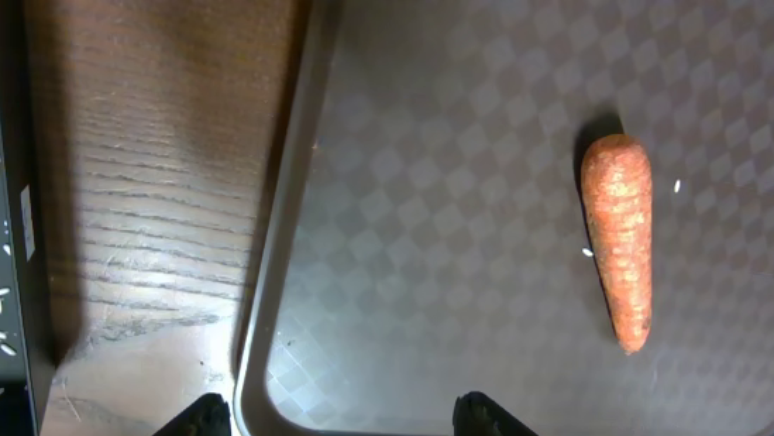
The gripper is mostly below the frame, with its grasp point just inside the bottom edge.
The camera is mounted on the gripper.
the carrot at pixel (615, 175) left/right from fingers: 115 millimetres right
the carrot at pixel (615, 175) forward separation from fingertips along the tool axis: 113 millimetres
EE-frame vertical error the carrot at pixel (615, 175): 19 millimetres up
